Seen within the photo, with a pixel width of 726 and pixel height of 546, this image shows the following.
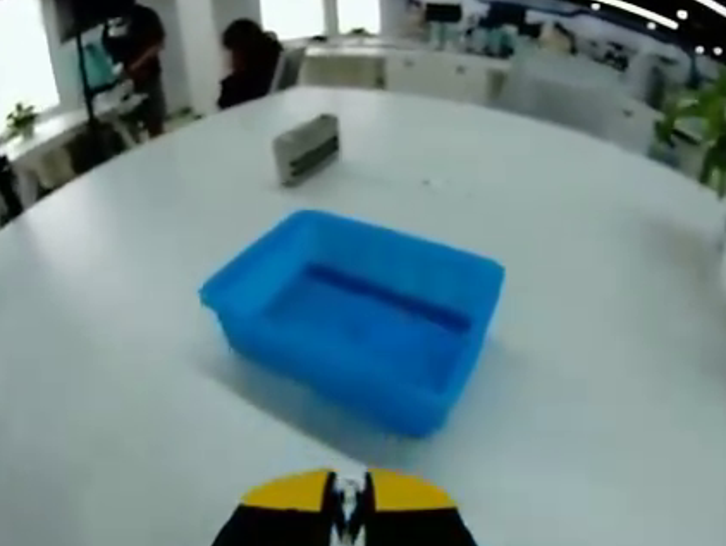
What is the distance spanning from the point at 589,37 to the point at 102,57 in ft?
18.525

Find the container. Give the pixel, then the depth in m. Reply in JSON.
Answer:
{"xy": [358, 319], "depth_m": 0.267}

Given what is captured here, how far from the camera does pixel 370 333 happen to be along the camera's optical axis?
0.841ft

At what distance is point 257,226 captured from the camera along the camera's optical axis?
1.244ft

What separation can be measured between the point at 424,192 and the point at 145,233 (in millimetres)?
342

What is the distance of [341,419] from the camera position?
0.205 m

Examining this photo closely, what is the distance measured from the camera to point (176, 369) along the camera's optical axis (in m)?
0.231

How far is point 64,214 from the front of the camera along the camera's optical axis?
0.455 meters

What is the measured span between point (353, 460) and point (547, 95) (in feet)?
4.811

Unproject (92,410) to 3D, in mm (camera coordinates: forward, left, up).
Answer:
(196, 194, -97)

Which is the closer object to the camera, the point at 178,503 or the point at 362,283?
the point at 178,503

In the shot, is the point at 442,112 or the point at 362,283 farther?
the point at 442,112

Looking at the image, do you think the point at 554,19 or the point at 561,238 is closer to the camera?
the point at 561,238

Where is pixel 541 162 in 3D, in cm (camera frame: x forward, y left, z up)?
(54.0, -29.7, 18.6)

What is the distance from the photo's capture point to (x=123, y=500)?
150mm

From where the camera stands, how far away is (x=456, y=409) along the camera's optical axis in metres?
0.209

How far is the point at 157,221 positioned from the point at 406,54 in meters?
2.599

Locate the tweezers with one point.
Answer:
[344,514]

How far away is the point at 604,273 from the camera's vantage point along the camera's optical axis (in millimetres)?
315
